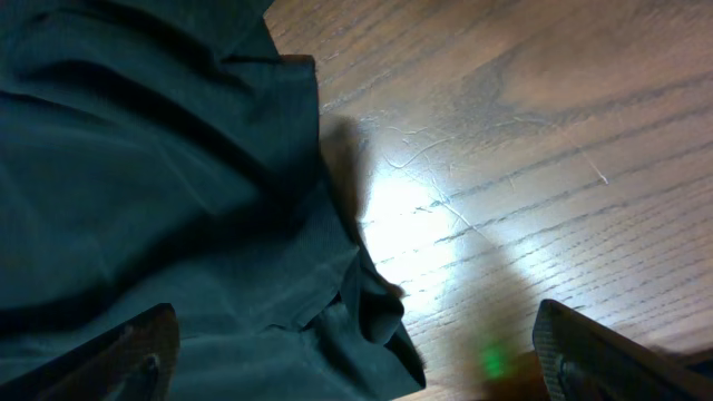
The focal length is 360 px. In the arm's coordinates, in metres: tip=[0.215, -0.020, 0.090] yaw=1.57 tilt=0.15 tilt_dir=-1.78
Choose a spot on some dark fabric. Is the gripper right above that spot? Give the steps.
Dark fabric: pixel (167, 205)
Spot straight below the gripper: (384, 188)
Offset right in the image ≈ -0.127 m
Offset up in the image ≈ -0.018 m
Image right, in the arm's axes = (cos(yaw), sin(yaw)) = (cos(1.57), sin(1.57)) = (0.001, 1.000)
Image up, in the arm's axes = (-sin(yaw), cos(yaw)) = (-1.000, 0.001)
Move = offset right * image right + offset up * image up = -0.127 * (0.001, 1.000) + (-0.018) * (-1.000, 0.001) = (0.018, -0.127) m
New position = tip + move = (0.215, -0.020) + (0.018, -0.127) = (0.233, -0.147) m
Distance to move = sqrt(0.018^2 + (-0.127)^2) = 0.128 m
Lined up (within 0.02 m)? 0.128 >= 0.02, so no
